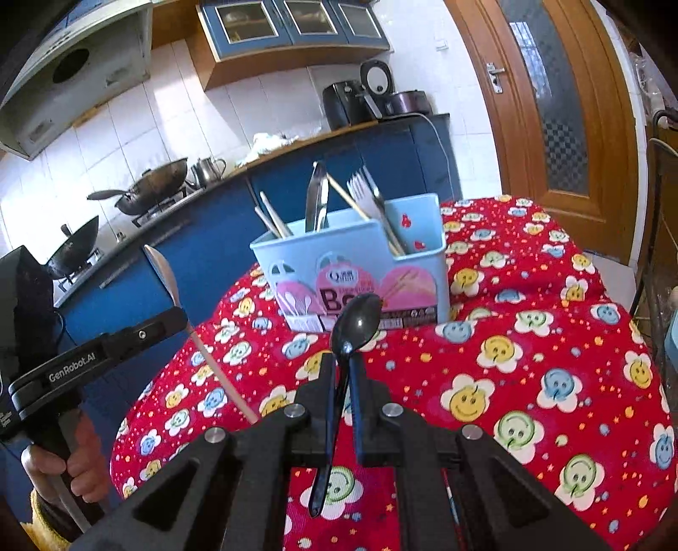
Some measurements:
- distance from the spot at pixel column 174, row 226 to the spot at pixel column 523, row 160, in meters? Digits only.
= 1.582
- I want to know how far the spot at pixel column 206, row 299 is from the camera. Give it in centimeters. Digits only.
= 73.4
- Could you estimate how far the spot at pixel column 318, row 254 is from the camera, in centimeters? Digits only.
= 23.1
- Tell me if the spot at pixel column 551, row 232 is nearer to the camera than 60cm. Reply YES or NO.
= YES
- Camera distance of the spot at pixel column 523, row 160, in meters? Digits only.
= 0.987
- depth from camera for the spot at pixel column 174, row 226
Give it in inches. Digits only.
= 24.2
